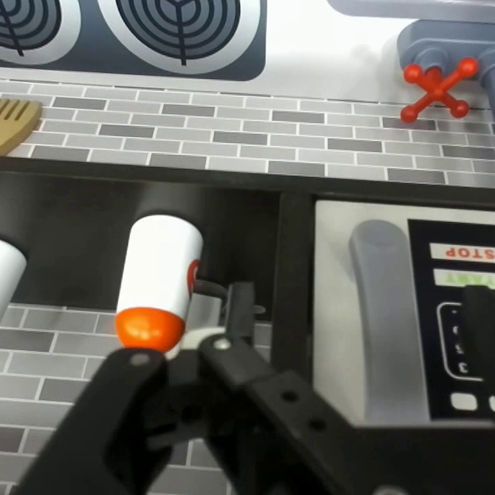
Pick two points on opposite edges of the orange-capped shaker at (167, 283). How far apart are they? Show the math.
Actual span ≈ 3.0 cm
Edges: (122, 275), (193, 289)
Apparent span = √((193 − 122)² + (289 − 275)²) = 72 px
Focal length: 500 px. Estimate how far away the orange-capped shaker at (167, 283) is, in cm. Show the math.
Distance = focal length × actual span ÷ apparent span = 500 × 3.0 ÷ 72 = 20.8 cm
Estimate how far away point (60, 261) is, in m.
0.26
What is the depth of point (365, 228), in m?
0.17
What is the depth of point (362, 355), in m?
0.17
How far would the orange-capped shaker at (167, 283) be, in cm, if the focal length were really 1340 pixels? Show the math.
Distance = focal length × actual span ÷ apparent span = 1340 × 3.0 ÷ 72 = 55.8 cm
